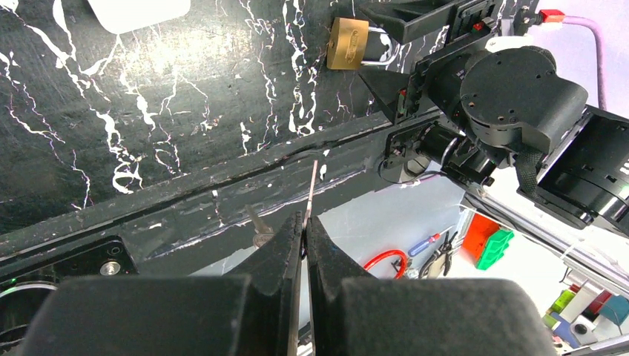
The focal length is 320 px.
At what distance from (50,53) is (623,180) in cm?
43.5

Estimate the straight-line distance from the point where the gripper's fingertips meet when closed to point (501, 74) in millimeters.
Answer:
176

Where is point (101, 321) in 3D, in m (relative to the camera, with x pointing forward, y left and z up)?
(0.031, 0.020, -0.014)

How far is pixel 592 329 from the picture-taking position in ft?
2.498

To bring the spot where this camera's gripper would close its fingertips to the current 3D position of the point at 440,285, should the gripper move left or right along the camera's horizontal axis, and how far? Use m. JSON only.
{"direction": "right", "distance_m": 0.016}

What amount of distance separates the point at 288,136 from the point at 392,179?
265 mm

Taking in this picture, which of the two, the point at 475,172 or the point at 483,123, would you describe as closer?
the point at 483,123

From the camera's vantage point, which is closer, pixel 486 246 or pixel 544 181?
pixel 544 181

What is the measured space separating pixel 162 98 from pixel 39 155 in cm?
11.4

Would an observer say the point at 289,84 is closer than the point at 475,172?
Yes

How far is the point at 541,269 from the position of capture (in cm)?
268.9

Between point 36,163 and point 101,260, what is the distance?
131 mm

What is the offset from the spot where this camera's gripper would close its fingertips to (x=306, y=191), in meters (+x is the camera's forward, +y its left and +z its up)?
(0.341, 0.001, 0.002)

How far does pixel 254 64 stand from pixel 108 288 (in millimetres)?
339

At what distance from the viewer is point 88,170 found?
0.302 meters

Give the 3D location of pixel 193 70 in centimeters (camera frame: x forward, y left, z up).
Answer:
(30.8, 11.2, 10.7)

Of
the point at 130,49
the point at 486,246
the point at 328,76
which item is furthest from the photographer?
the point at 486,246

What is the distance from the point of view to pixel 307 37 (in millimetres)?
358

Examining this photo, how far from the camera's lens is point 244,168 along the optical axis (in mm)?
407

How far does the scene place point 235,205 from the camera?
42.9 centimetres

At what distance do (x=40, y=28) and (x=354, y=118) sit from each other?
1.160ft

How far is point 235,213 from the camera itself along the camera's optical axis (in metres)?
0.434

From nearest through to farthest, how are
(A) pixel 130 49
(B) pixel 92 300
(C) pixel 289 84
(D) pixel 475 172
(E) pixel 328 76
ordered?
(B) pixel 92 300 → (A) pixel 130 49 → (C) pixel 289 84 → (E) pixel 328 76 → (D) pixel 475 172

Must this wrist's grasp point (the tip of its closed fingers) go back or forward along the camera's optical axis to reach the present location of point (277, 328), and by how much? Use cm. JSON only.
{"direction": "back", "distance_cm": 9.6}

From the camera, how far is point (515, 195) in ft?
2.562

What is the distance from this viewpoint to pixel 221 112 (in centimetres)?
34.7

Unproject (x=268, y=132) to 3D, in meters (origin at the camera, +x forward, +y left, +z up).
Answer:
(0.394, 0.050, 0.060)
